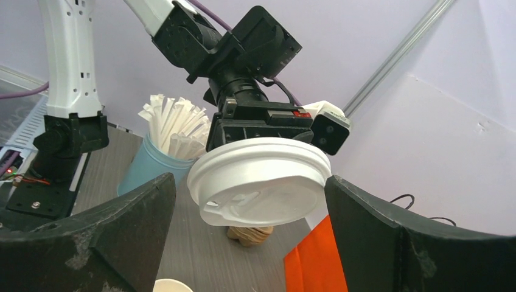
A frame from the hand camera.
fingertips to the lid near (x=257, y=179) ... 0.8 cm
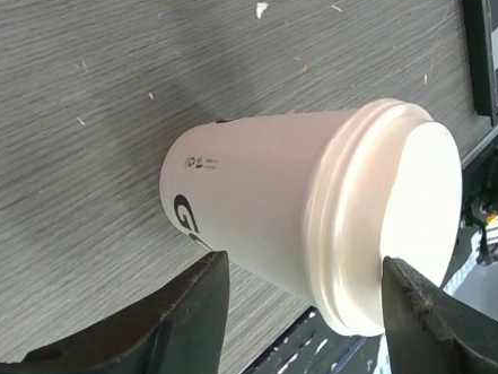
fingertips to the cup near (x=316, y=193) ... 2.2 cm
